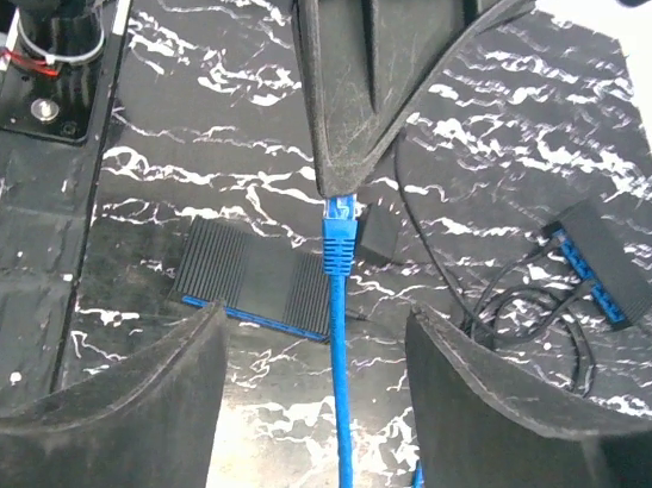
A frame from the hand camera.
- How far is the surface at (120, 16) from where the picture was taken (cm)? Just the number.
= 48.7
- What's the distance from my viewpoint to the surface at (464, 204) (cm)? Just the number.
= 56.1
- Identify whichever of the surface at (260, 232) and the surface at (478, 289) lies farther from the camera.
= surface at (478, 289)
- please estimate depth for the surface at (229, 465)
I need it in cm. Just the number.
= 37.9
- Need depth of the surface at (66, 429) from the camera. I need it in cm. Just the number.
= 5.8
